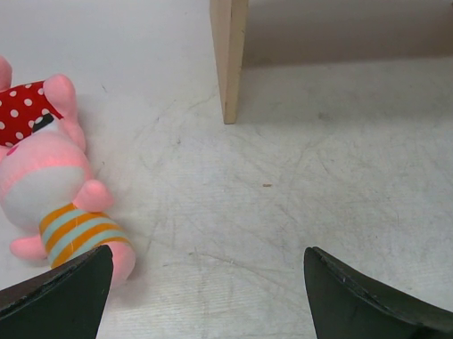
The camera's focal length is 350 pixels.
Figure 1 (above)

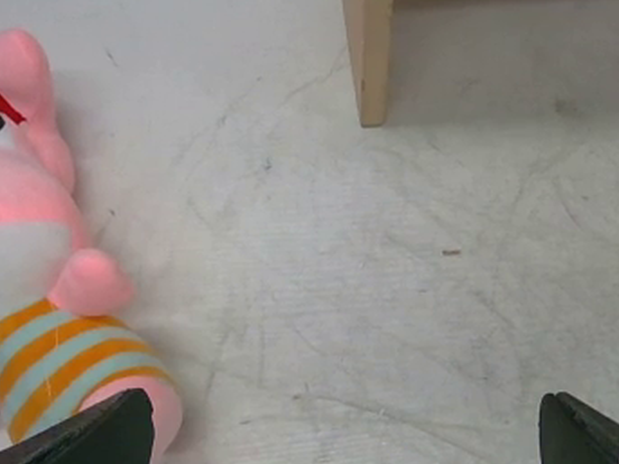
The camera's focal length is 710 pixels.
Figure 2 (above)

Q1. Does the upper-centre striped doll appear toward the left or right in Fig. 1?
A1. left

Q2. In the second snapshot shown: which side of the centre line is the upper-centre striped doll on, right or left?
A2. left

